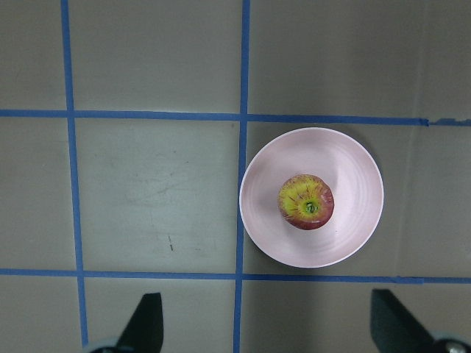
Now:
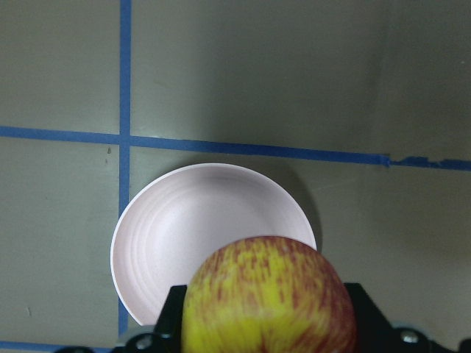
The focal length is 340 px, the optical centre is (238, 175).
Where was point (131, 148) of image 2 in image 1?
[247, 122]
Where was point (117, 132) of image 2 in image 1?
[238, 112]
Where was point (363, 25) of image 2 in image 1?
[405, 29]
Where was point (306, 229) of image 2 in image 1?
[374, 171]
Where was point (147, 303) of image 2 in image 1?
[260, 233]
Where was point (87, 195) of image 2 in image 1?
[217, 158]
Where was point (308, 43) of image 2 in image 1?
[369, 43]
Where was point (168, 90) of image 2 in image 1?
[273, 81]
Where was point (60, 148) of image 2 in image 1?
[199, 126]
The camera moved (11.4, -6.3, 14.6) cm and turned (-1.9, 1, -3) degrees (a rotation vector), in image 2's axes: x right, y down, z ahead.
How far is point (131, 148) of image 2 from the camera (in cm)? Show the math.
Same point in image 1: (247, 122)
Lens distortion: small
With the camera's turn undone = (247, 122) rotated by (1.9, -1, 3) degrees = (244, 111)
Parallax in x = 244 - 131 = 113 px
Pixels from centre = 244 - 238 = 6 px
Depth = (focal length × move right - pixels from centre × move ahead) / parallax = (340 × 11.4 - 6 × 14.6) / 113 = (3876 - 87.6) / 113 = 3788.4 / 113 = 33.5 cm
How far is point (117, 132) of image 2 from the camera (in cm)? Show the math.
Same point in image 1: (238, 112)
Lens distortion: small
With the camera's turn undone = (238, 112) rotated by (1.9, -1, 3) degrees = (236, 100)
Parallax in x = 236 - 117 = 119 px
Pixels from centre = 236 - 238 = -2 px
Depth = (focal length × move right - pixels from centre × move ahead) / parallax = (340 × 11.4 - (-2) × 14.6) / 119 = (3876 - (-29.2)) / 119 = 3905.2 / 119 = 32.8 cm
